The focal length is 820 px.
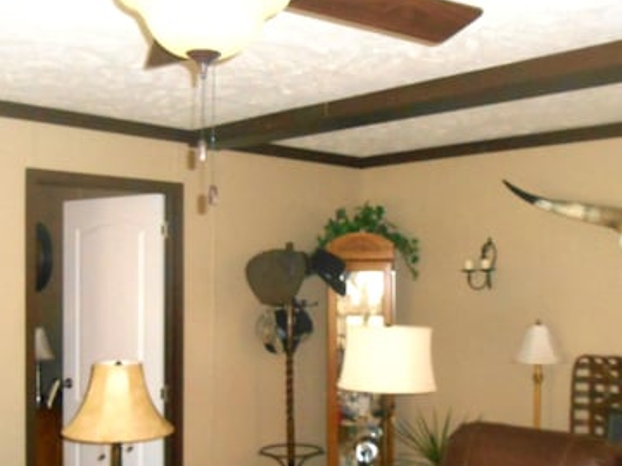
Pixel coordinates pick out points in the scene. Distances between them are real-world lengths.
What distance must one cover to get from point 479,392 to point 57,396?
256cm

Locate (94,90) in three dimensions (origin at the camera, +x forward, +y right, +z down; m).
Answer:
(3.53, -0.93, -0.60)

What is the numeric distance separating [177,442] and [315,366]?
1154 millimetres

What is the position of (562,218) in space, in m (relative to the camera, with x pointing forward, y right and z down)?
(4.58, 1.38, -0.08)

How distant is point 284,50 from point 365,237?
79.2 inches

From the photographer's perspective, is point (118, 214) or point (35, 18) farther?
point (118, 214)

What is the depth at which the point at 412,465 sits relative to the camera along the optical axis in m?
5.10

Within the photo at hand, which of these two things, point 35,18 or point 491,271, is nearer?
point 35,18

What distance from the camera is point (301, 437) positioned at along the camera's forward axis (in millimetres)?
5069

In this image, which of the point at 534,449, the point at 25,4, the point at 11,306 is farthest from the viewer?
the point at 11,306

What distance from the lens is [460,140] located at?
489 centimetres

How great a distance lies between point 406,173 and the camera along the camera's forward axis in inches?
210

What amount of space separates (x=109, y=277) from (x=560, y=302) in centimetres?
251

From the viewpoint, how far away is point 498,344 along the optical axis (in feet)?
15.8

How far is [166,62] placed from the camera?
221 centimetres

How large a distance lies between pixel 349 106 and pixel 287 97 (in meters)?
0.28

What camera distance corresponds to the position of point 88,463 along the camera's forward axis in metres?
4.53

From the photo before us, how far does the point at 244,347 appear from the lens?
474cm

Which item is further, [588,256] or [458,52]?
[588,256]

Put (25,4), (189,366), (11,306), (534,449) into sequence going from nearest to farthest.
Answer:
(25,4)
(534,449)
(11,306)
(189,366)

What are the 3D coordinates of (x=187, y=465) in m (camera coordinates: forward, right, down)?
(4.40, -0.68, 1.27)

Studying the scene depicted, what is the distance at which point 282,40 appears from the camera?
2813 mm

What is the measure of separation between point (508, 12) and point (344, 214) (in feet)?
8.95
